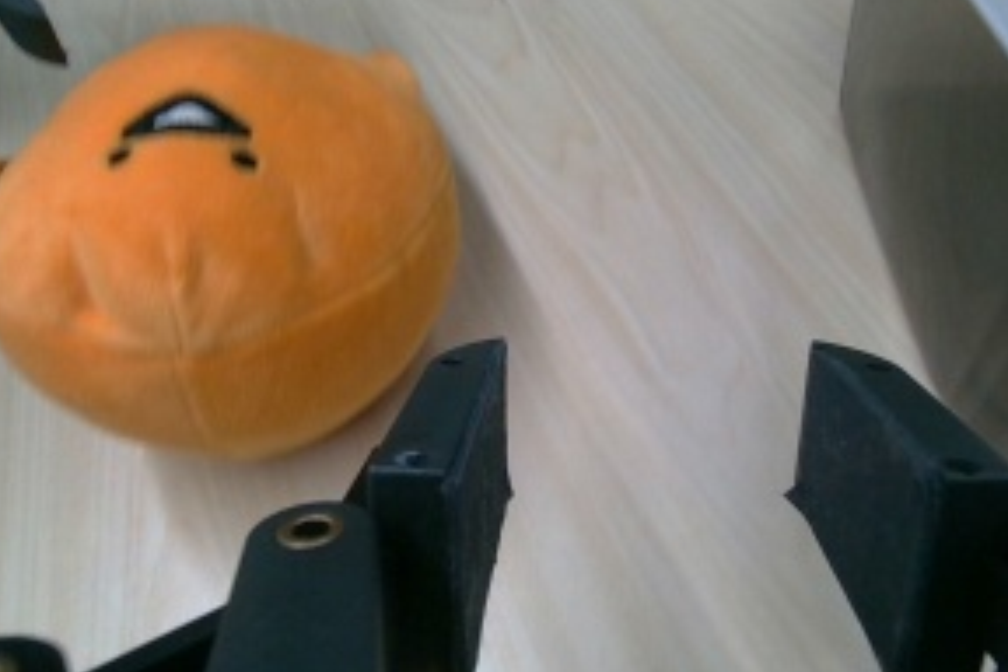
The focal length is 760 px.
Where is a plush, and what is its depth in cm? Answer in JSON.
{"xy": [218, 232], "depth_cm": 16.9}
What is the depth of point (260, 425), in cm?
19.1
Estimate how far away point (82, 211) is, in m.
0.167
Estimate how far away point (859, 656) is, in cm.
19.8
